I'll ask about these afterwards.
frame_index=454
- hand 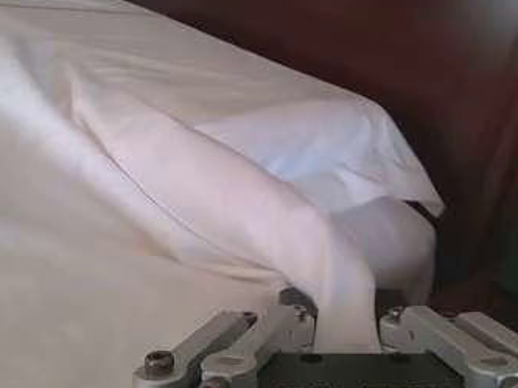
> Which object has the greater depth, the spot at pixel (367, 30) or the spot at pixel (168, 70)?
The spot at pixel (367, 30).
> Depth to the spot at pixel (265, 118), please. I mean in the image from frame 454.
About 24.5 in.
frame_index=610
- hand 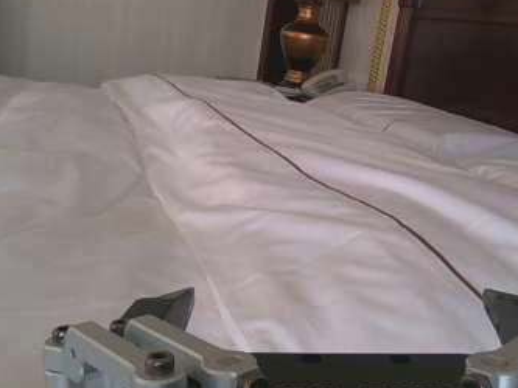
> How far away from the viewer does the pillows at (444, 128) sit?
About 58.8 in.
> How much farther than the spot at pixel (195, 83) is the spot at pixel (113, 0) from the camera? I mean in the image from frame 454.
About 14.8 in.
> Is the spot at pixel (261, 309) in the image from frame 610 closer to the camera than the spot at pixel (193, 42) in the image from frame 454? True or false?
True.
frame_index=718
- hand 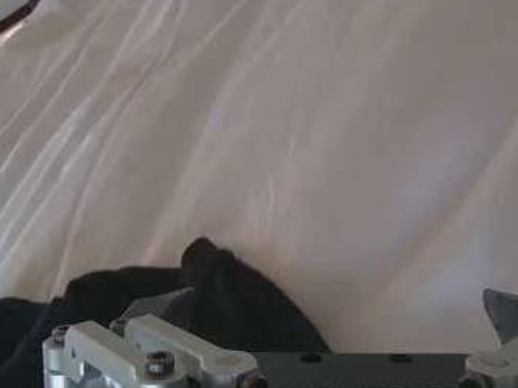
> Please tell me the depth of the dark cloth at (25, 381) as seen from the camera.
About 12.2 in.
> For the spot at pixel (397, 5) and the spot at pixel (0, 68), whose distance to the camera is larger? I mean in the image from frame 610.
The spot at pixel (0, 68).
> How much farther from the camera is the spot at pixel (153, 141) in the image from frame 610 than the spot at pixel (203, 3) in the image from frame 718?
23.5 in.
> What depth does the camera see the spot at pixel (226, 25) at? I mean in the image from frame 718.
About 19.2 in.
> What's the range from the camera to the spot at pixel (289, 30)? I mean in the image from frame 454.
About 40.3 in.
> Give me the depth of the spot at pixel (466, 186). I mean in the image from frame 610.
About 25.5 in.
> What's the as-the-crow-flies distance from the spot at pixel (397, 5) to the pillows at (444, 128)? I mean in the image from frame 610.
About 37.4 in.
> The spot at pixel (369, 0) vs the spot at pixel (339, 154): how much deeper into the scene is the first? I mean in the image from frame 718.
About 2.6 in.
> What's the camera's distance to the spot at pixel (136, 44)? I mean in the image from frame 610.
About 144.2 in.
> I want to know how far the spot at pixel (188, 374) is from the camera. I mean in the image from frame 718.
About 5.3 in.
